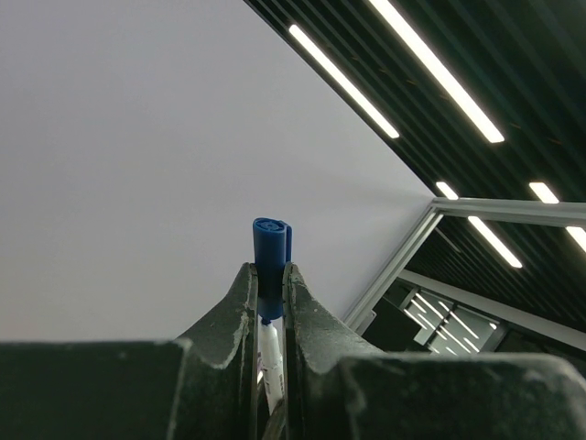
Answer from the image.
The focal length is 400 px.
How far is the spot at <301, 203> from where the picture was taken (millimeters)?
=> about 861 millimeters
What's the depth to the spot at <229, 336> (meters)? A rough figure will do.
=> about 0.09 meters
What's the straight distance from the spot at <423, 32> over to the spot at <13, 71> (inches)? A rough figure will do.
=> about 83 inches
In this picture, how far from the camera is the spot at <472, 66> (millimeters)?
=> about 2170 millimeters
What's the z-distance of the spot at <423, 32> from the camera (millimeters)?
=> about 2209 millimeters
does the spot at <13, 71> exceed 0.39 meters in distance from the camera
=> yes
